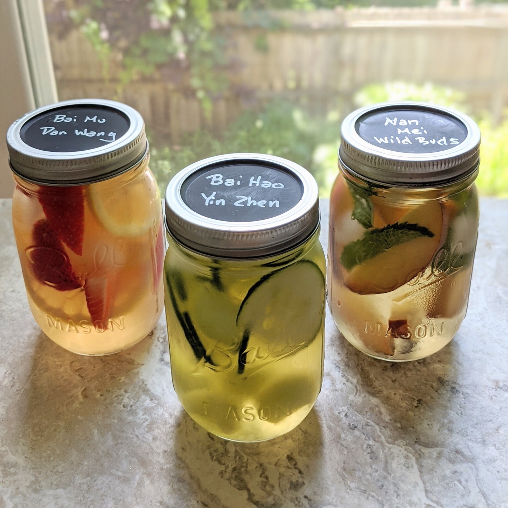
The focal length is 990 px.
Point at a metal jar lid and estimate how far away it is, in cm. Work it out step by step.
Location: (241, 205)
Edges: (167, 208), (317, 204)
Apparent size = √((317 - 167)² + (208 - 204)²) = 150 px
True size ≈ 7.3 cm
Depth = focal length × true size / apparent size = 990 × 7.3 / 150 = 48.2 cm
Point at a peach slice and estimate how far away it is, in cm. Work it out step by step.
Location: (400, 254)
Edges: (357, 292), (442, 212)
Apparent size = √((442 - 357)² + (292 - 212)²) = 117 px
True size ≈ 6.2 cm
Depth = focal length × true size / apparent size = 990 × 6.2 / 117 = 52.5 cm
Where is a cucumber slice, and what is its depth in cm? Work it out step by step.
Location: (282, 312)
Edges: (238, 372), (317, 266)
Apparent size = √((317 - 238)² + (372 - 266)²) = 132 px
True size ≈ 6.5 cm
Depth = focal length × true size / apparent size = 990 × 6.5 / 132 = 48.8 cm
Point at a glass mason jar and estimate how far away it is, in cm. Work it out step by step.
Location: (245, 294)
Edges: (239, 155), (249, 440)
Apparent size = √((249 - 239)² + (440 - 155)²) = 285 px
True size ≈ 14.1 cm
Depth = focal length × true size / apparent size = 990 × 14.1 / 285 = 49.0 cm
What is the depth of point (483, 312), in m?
0.61
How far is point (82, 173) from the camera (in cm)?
50.5
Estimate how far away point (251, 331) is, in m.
0.48
